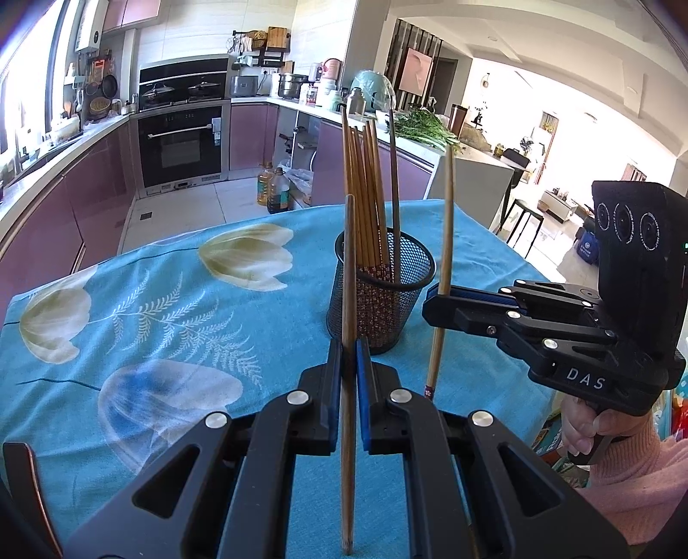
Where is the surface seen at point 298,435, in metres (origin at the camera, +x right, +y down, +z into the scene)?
(-0.014, 0.047, 0.067)

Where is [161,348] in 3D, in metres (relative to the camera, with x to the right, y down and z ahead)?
(-0.182, 0.069, 0.206)

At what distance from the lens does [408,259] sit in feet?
0.835

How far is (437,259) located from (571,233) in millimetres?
4792

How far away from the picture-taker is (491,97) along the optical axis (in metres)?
3.512

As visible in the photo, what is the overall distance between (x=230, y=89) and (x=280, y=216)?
2.312 metres

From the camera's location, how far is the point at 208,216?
1.696m

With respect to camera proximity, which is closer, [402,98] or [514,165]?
[514,165]

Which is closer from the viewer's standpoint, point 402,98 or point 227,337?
point 227,337

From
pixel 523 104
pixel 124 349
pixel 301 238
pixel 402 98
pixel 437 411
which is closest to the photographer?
pixel 437 411

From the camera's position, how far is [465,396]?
23.1cm

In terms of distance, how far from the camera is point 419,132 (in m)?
0.829

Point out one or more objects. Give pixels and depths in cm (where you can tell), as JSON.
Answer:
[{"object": "black mesh cup", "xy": [379, 301]}, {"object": "oven", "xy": [181, 142], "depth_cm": 168.7}, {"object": "blue flowered tablecloth", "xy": [172, 309], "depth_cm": 24.4}, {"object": "pink sleeve", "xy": [624, 465]}]

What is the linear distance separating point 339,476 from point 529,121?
270.17 inches

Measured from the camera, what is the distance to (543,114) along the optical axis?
12.456ft

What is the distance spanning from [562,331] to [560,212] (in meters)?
5.058

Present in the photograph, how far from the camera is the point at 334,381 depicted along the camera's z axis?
9.0 cm

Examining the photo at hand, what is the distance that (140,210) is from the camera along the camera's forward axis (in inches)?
63.89
